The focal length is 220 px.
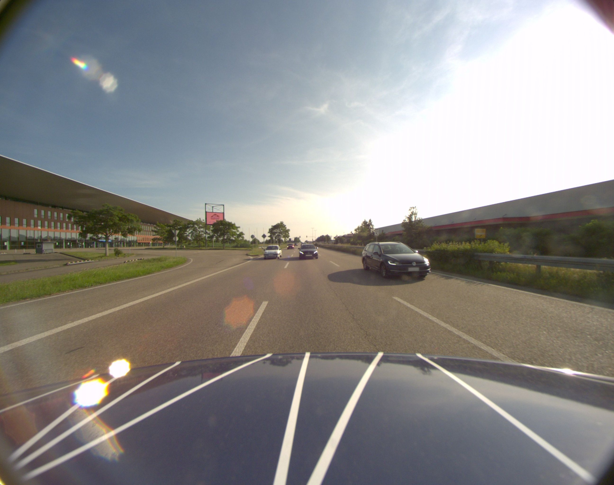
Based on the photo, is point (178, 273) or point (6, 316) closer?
point (6, 316)

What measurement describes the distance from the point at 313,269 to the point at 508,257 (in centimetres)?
911

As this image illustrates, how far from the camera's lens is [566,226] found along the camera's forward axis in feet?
104

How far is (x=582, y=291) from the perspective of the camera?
5.49 m

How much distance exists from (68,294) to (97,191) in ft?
328

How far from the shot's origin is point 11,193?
6838 cm

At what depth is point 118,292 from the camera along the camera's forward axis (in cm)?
853

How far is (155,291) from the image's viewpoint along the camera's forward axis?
8.32 m

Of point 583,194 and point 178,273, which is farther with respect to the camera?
point 583,194

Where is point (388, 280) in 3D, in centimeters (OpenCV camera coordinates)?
(339, 150, 907)

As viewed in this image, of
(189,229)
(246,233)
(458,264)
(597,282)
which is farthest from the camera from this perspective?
(189,229)

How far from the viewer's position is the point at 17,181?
61.1 m

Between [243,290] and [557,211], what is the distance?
4782 centimetres

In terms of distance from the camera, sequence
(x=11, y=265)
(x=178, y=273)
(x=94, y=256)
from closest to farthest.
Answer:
(x=178, y=273)
(x=11, y=265)
(x=94, y=256)

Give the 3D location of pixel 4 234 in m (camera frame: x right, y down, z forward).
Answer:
(-97.00, -3.40, 68.89)

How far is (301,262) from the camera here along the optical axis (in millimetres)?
18384

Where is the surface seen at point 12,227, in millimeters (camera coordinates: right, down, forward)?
(-97265, -5659, 70894)

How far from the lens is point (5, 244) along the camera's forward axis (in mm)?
68890

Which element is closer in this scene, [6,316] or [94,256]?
[6,316]

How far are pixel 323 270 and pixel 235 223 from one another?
57977 millimetres

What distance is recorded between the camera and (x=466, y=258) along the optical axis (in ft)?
32.0

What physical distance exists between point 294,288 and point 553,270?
8.16 metres

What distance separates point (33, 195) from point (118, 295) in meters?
110
